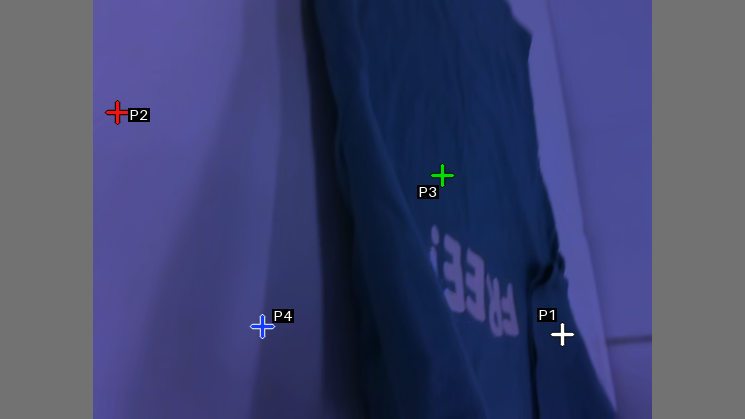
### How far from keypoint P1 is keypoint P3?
approx 24.8 cm

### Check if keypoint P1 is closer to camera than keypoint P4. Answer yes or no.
no

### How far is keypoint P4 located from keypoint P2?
Roughly 9.5 cm.

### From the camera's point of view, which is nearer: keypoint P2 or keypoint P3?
That's keypoint P2.

